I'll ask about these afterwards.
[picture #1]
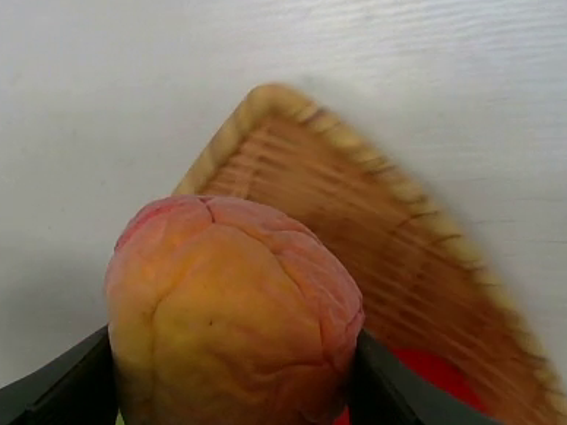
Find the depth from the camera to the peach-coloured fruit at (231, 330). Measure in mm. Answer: 112 mm
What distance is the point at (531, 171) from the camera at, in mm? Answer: 223 mm
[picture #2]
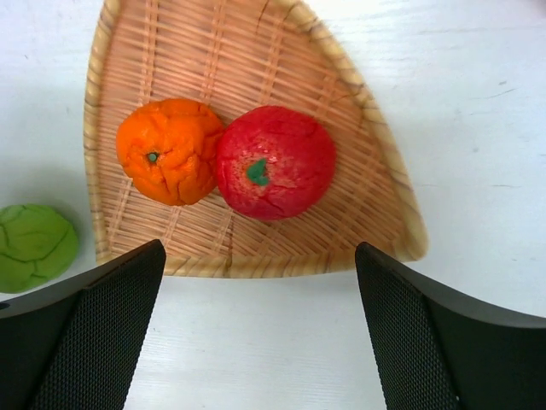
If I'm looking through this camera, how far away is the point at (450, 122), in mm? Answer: 211 mm
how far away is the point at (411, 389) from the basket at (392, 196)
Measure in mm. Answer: 115 mm
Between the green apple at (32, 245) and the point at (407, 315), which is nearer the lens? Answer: The point at (407, 315)
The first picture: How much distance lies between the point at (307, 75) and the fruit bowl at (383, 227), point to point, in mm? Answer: 69 mm
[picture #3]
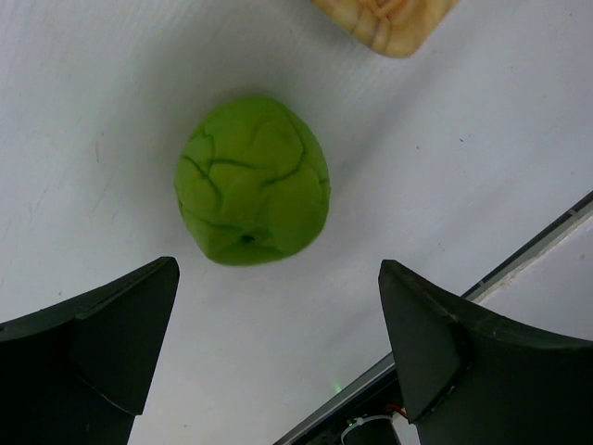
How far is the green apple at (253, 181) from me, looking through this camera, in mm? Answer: 128 mm
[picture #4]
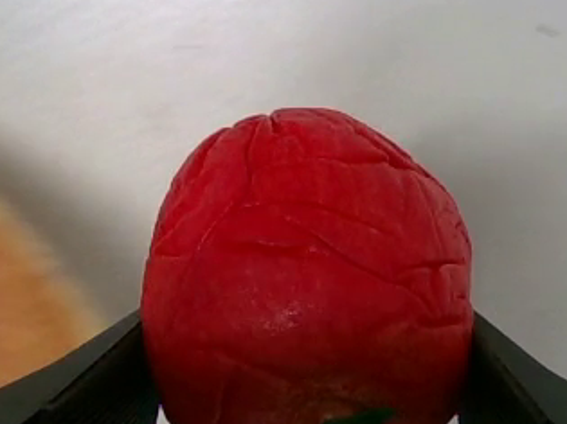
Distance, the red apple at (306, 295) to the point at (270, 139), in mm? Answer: 30 mm
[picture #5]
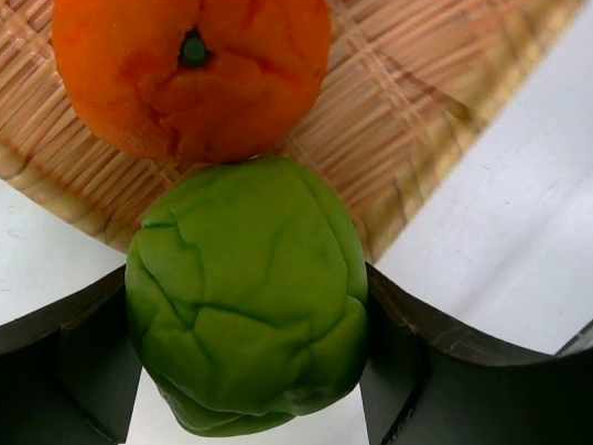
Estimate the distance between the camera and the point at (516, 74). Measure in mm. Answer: 138 mm
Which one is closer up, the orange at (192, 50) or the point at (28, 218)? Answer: The orange at (192, 50)
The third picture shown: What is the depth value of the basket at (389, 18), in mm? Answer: 122 mm
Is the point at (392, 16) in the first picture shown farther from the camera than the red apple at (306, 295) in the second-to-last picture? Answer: Yes
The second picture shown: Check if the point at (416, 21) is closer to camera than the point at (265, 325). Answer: Yes
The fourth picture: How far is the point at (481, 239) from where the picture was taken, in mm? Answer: 272 mm
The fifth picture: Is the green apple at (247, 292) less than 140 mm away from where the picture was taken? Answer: Yes
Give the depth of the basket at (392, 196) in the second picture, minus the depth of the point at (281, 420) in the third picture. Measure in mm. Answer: -220 mm
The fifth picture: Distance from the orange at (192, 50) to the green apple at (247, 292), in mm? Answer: 51 mm
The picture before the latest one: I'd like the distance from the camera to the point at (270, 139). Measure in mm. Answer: 122 mm
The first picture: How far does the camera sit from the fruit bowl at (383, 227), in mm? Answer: 220 mm
